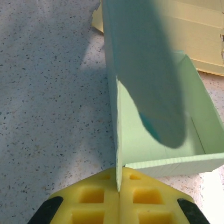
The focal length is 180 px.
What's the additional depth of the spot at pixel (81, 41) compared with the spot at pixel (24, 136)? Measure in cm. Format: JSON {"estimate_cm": 8.0}
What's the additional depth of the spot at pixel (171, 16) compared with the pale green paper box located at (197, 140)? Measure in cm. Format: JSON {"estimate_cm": 13.0}
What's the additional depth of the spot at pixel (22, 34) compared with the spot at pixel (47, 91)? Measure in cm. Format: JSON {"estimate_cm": 4.8}
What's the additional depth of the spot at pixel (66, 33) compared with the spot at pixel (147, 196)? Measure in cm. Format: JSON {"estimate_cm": 22.6}
